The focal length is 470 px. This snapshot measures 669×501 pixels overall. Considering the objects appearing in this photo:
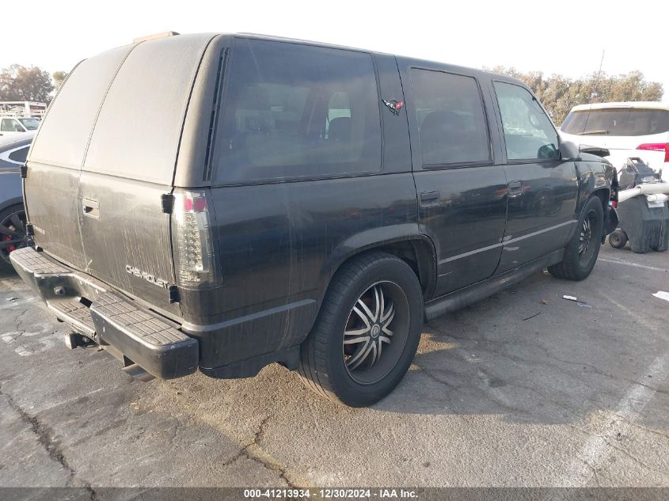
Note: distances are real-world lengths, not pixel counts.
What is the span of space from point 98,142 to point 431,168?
196cm

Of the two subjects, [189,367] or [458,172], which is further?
[458,172]

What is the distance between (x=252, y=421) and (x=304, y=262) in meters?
1.10

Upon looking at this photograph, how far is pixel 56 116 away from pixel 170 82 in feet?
4.35

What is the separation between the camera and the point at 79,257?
2.74m

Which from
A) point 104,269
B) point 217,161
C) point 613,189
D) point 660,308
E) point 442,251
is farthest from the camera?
point 613,189

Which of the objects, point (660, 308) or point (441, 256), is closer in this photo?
point (441, 256)

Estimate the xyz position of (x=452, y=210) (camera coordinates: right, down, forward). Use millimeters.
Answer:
(782, -268, 3145)

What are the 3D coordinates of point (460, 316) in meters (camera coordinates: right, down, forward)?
(1.14, 0.60, 4.30)

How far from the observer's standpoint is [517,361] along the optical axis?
3.51 meters

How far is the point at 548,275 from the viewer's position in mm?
5508

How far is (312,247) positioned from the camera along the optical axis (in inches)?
92.3

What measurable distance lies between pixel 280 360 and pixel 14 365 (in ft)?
7.22

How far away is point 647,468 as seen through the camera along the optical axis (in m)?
2.43

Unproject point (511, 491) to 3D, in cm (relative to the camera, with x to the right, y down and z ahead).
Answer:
(84, 115, 227)

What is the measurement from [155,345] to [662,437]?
276 centimetres

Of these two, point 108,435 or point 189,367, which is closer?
point 189,367

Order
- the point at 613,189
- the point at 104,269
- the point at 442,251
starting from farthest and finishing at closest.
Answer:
1. the point at 613,189
2. the point at 442,251
3. the point at 104,269

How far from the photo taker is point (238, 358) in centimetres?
226

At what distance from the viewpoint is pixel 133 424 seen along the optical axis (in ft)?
8.96

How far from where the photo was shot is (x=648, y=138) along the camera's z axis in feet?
24.3

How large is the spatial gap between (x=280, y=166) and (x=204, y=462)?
155 cm

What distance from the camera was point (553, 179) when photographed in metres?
4.16
